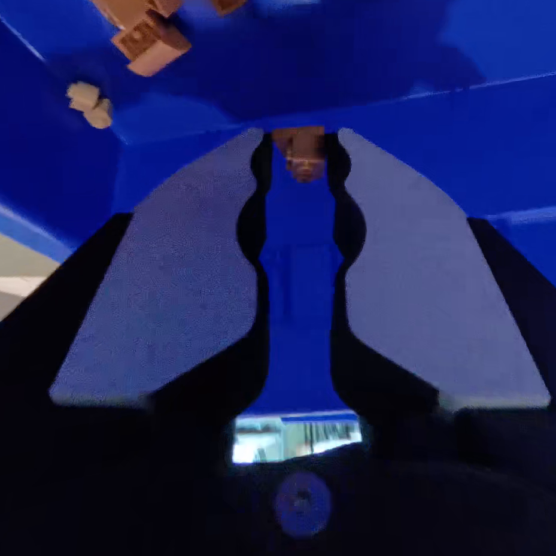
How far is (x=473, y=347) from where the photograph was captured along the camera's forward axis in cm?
7.3

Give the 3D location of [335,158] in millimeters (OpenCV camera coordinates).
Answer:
(14, -30, 115)

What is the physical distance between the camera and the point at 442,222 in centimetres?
9.2

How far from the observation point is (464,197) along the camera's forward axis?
151 millimetres

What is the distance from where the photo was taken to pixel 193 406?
0.073 meters

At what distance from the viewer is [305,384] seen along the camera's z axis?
5.96 inches

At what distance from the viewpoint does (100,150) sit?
0.573ft

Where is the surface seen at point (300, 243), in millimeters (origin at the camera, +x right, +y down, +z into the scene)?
(8, -13, 162)

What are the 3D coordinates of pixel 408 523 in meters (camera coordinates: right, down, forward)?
(0.013, 0.024, 0.054)

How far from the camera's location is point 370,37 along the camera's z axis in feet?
0.440

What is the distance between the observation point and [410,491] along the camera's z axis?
0.056 meters

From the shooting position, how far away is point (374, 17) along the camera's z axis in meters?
0.127
